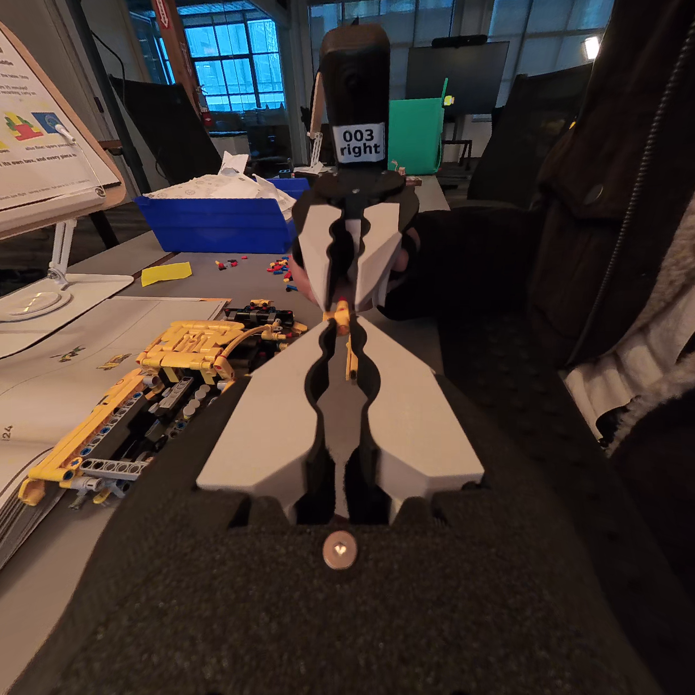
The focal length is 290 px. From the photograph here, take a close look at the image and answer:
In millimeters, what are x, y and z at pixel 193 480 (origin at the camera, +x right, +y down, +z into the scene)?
(-34, 29, 64)

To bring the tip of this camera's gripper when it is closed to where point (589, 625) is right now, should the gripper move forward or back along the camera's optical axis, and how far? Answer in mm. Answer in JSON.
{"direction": "back", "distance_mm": 108}

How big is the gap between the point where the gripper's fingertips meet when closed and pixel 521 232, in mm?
273

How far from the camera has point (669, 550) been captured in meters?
0.16

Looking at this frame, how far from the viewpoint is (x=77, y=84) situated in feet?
11.18

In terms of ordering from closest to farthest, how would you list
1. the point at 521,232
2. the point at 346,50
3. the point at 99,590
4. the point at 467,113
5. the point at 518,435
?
the point at 99,590 → the point at 346,50 → the point at 518,435 → the point at 521,232 → the point at 467,113

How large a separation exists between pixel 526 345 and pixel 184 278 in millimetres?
515

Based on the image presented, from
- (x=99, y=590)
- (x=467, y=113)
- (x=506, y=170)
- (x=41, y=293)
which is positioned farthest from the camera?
(x=467, y=113)

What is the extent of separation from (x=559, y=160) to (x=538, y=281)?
0.11 m

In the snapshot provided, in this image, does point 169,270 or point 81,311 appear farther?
point 169,270

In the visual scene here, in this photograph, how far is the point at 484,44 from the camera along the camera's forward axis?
4294 mm

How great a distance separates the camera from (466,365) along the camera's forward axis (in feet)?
0.90

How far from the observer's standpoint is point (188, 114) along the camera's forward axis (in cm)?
134.7

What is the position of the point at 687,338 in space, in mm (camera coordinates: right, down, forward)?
(217, -5, 186)

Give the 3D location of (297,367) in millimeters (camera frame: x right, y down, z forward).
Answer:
(-17, 7, 98)

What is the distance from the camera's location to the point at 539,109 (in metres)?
1.01

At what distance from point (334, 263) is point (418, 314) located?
0.690ft

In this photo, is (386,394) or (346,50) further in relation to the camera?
(346,50)

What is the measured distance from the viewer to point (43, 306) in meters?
0.41

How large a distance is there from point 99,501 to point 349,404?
7.31 inches

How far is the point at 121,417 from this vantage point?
20.8 centimetres

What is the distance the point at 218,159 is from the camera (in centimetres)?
148.3

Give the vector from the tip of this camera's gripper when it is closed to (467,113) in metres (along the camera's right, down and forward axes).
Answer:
(1.978, -3.826, 4.640)

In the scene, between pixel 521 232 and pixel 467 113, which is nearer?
pixel 521 232

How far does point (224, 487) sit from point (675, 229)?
11.42 inches

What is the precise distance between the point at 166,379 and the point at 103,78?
745mm

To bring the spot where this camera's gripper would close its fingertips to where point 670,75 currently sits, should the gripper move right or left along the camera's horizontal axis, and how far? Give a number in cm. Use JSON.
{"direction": "right", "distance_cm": 20.8}
